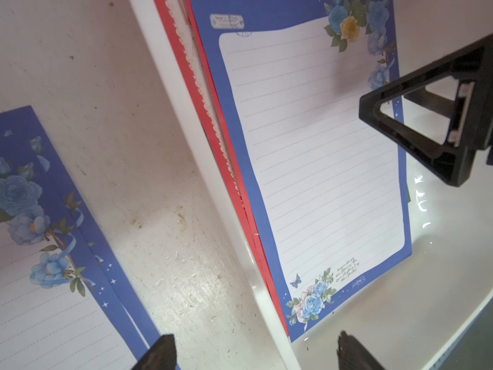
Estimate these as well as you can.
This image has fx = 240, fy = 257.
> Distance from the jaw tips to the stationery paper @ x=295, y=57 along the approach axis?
15.1 cm ahead.
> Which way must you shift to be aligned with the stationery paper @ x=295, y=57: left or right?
I'm going with right.
